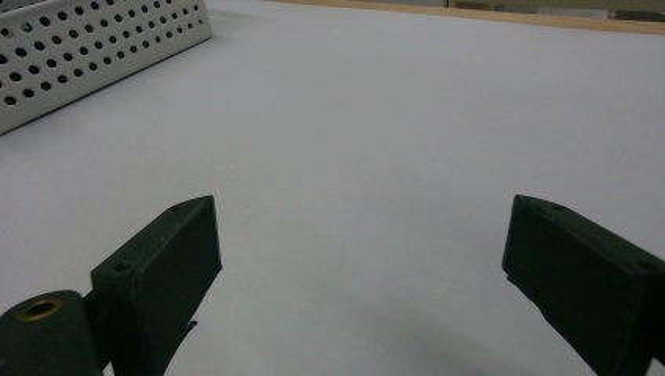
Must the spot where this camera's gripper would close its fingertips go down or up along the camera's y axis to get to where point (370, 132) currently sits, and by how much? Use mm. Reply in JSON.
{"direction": "up", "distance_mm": 44}

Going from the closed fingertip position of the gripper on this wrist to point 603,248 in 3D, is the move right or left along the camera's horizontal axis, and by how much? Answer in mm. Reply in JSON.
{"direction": "right", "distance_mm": 46}

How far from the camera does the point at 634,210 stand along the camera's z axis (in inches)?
6.24

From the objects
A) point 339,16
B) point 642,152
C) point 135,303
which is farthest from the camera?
point 339,16

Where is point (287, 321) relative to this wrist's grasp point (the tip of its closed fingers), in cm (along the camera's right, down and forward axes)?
(-2.7, 4.9, 2.8)

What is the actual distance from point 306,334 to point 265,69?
0.270 metres

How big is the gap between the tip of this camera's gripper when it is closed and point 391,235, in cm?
6.0

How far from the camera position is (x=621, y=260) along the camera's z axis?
0.210ft

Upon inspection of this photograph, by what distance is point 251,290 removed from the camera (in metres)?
0.153

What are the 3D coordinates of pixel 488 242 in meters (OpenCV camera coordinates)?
(0.072, 0.025, 0.156)

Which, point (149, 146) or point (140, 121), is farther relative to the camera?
point (140, 121)

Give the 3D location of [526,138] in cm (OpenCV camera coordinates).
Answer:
(11.9, -3.0, 20.7)

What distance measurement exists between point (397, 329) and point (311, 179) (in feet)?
0.332

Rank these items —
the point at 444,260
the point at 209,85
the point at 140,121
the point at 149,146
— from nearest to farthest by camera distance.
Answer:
the point at 444,260, the point at 149,146, the point at 140,121, the point at 209,85

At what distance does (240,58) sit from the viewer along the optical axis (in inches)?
14.31

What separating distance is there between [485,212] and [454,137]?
6.5 cm

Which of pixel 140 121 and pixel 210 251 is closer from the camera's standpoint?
pixel 210 251

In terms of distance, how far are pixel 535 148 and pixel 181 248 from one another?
201 mm

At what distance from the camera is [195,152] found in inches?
9.51

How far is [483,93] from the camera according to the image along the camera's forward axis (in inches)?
9.89

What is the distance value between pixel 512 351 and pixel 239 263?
4.72 inches

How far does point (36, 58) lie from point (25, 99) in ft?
0.123

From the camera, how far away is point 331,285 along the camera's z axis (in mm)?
150

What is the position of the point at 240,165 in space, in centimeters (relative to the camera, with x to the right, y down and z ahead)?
(-6.0, -1.5, 22.3)

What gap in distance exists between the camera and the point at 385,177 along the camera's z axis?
197 mm

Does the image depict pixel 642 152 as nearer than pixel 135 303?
No

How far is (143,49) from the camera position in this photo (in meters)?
0.365
